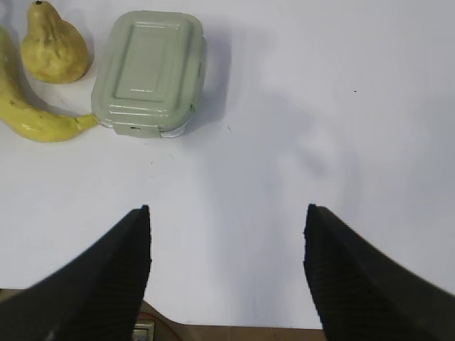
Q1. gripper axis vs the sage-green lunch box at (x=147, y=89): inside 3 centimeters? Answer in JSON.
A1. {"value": false}

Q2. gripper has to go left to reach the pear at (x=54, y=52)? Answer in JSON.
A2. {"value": true}

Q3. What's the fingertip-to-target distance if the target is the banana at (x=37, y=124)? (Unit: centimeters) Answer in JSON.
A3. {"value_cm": 31.7}

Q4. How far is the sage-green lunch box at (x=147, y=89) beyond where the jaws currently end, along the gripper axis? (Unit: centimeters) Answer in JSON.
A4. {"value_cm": 24.3}

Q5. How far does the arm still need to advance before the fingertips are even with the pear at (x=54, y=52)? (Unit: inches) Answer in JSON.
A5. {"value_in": 11.4}

